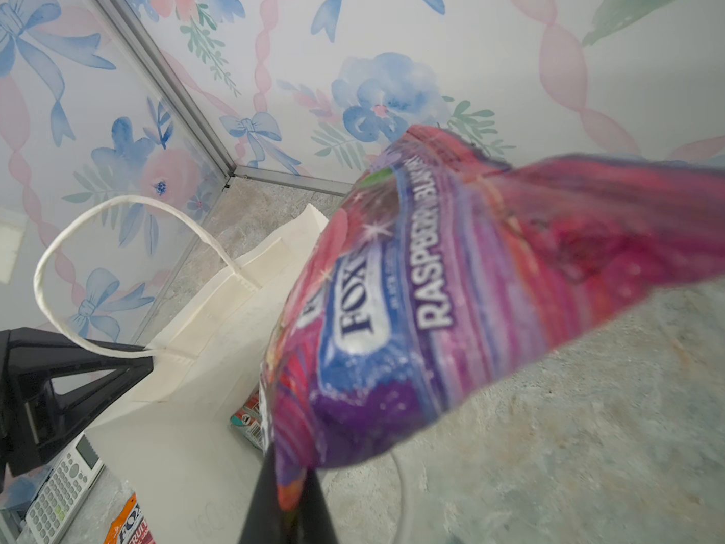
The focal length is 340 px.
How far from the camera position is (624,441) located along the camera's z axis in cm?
39.4

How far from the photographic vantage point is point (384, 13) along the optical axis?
374mm

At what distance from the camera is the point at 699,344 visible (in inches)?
16.60

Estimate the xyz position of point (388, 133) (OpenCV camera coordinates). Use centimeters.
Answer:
(3.2, -18.9, 51.2)

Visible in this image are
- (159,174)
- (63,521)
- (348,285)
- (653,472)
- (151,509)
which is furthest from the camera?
(159,174)

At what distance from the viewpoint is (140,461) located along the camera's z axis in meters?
0.197

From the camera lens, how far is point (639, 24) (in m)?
0.327

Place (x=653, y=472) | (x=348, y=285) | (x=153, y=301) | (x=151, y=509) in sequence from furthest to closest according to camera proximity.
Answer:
(x=153, y=301), (x=653, y=472), (x=151, y=509), (x=348, y=285)

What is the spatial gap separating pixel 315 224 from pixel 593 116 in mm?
331

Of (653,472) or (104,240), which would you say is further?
(104,240)

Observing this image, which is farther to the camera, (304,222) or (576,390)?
(576,390)

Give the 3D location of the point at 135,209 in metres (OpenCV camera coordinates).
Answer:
(-0.430, -0.110, 0.576)

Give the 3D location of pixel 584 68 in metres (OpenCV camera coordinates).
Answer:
(0.202, -0.178, 0.367)

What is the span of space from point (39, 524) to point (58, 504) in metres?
0.037

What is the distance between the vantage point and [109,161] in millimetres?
513

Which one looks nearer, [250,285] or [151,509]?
[151,509]

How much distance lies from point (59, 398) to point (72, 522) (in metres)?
0.451

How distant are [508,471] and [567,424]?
0.249ft

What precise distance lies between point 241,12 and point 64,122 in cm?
31.0

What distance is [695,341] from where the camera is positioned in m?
0.423

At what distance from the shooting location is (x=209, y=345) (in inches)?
9.78

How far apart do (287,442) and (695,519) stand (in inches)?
17.47

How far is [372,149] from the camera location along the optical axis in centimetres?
54.9
